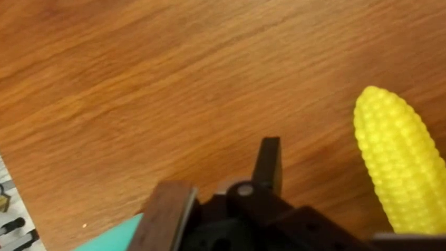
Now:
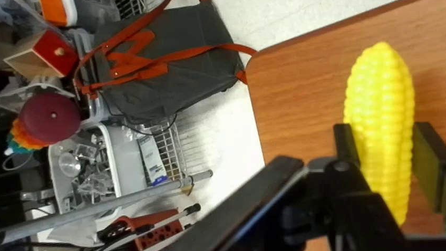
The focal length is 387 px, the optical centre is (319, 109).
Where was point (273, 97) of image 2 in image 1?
out of view
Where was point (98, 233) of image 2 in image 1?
out of view
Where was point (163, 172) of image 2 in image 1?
out of view
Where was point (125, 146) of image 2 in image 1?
out of view
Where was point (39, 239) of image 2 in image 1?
out of view
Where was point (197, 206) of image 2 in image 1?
[19, 220]
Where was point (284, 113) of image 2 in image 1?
out of view
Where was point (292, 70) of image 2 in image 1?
out of view
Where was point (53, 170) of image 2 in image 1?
out of view
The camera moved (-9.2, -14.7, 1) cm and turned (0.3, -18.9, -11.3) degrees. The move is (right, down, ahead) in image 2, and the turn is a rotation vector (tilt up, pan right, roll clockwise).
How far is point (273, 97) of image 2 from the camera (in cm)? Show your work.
In image 1: out of view, so can't triangulate
Estimated depth ≈ 26.4 cm
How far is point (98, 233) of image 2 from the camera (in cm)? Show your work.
In image 1: out of view, so can't triangulate
Estimated depth ≈ 107.7 cm
